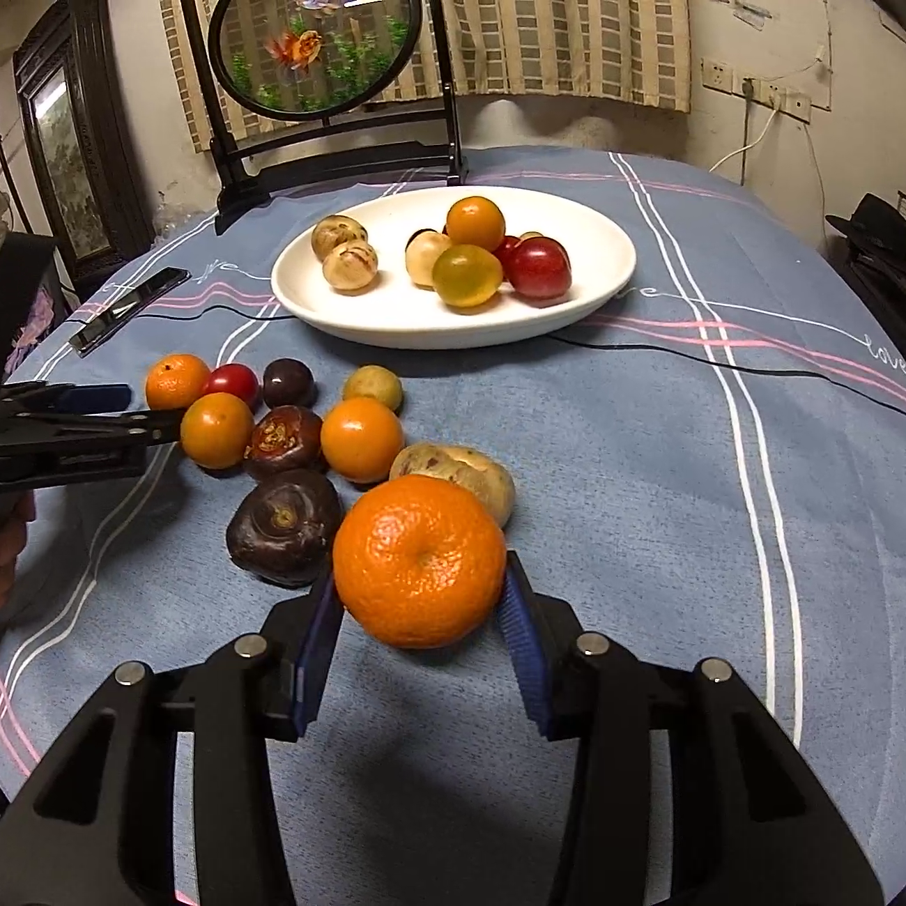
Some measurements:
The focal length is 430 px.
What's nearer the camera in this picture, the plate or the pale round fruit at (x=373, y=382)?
The pale round fruit
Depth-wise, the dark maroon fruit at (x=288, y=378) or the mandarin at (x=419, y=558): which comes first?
The mandarin
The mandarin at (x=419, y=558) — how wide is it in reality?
4.2 cm
